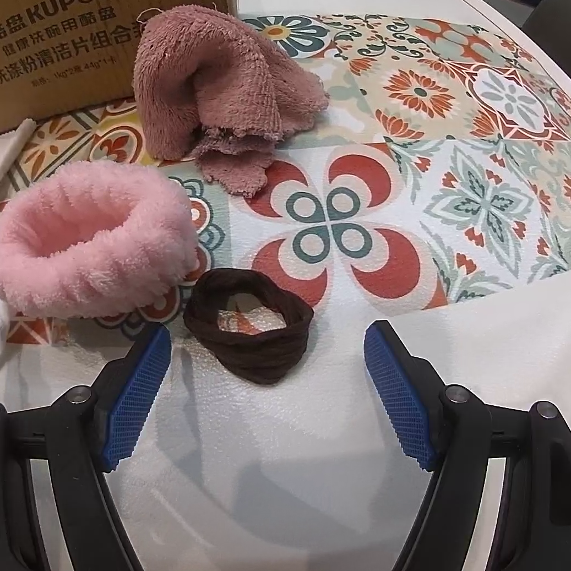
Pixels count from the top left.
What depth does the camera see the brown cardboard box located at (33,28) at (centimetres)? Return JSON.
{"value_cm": 14.8}
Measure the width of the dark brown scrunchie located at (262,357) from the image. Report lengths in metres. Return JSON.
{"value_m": 0.051}
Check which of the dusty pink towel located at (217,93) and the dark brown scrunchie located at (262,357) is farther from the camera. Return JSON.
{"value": "dusty pink towel"}
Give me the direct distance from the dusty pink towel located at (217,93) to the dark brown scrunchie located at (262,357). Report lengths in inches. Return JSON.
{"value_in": 5.0}
